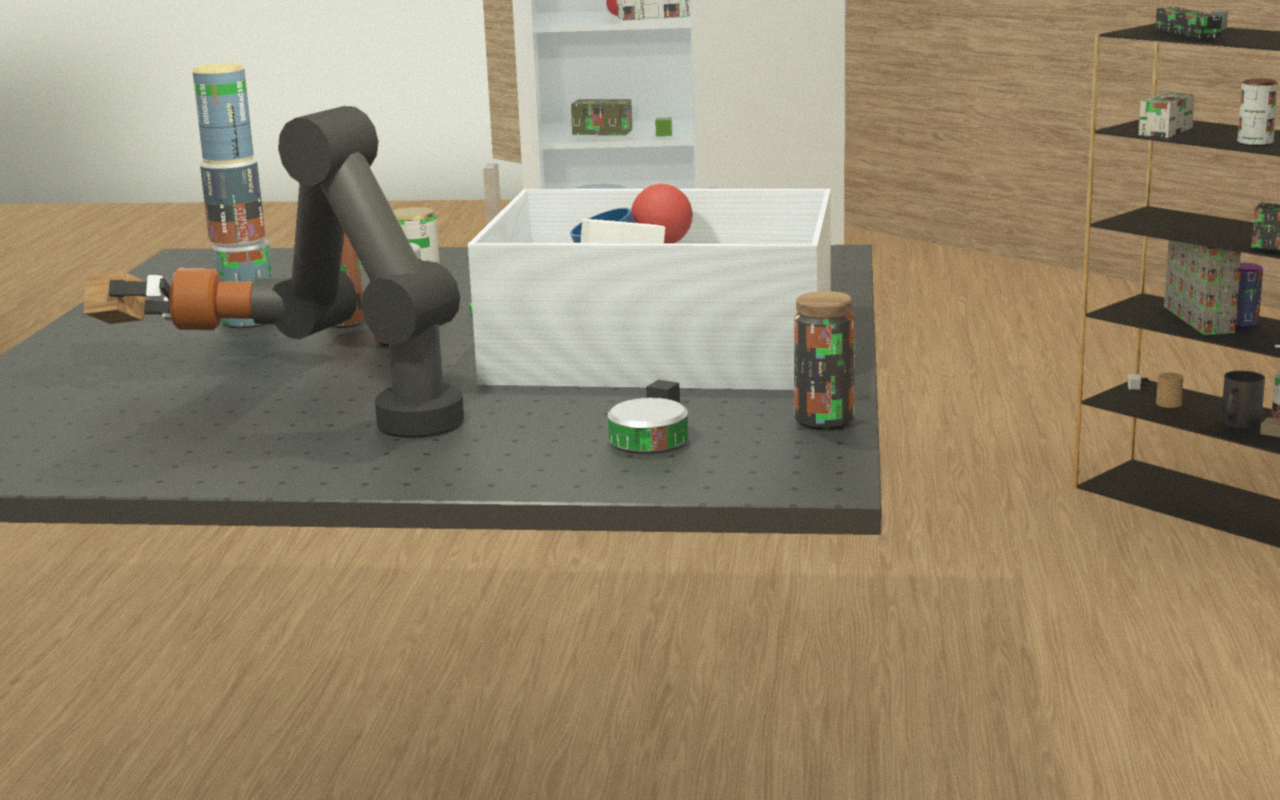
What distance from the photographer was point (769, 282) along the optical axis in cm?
196.7

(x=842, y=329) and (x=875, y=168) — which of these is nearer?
(x=842, y=329)

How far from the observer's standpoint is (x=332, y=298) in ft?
6.89

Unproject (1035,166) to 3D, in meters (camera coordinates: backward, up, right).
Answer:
(-5.595, 0.749, 1.269)

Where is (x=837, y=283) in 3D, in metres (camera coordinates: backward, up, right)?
(-2.435, 0.163, 0.276)

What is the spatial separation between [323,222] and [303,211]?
0.082ft

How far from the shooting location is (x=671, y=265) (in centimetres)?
197.8

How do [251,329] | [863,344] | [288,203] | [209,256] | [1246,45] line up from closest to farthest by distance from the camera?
[863,344]
[251,329]
[209,256]
[1246,45]
[288,203]

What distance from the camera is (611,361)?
2.03 metres

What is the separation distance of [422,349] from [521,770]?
111.9 cm

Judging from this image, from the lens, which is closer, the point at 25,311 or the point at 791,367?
the point at 791,367

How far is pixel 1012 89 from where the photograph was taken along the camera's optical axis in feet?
18.34

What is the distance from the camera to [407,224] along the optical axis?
237.5 cm

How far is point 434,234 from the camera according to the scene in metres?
2.40

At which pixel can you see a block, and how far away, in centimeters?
(109, 304), 209.4 centimeters

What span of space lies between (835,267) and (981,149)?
3.38m

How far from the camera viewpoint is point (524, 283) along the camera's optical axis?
6.602 ft

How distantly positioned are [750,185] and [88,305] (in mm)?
1873
